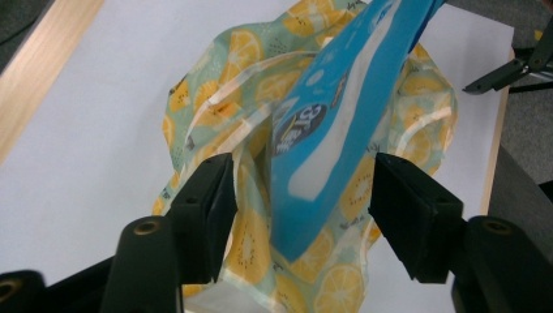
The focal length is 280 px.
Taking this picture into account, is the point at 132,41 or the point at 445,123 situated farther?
the point at 132,41

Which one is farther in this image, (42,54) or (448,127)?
(42,54)

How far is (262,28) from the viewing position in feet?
0.671

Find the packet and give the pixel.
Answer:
(326,157)

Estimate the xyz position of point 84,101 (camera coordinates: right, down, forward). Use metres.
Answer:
(-0.209, -0.060, 0.305)

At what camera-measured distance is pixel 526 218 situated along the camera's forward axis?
0.404 m

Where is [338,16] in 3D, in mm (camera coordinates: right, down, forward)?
(49, -111, 223)

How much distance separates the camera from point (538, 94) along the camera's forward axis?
1.171m

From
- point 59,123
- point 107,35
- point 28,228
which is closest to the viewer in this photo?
point 28,228

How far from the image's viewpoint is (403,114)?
0.878 ft

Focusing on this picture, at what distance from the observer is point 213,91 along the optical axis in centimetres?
20.9

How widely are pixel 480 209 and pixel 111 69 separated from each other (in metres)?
0.446

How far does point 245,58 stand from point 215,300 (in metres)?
0.223

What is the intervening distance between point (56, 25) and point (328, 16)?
31.9cm

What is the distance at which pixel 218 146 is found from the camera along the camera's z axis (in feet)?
0.602

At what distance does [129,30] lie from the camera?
32.8cm

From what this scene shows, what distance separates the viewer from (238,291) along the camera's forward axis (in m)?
0.274

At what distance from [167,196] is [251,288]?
0.366 ft
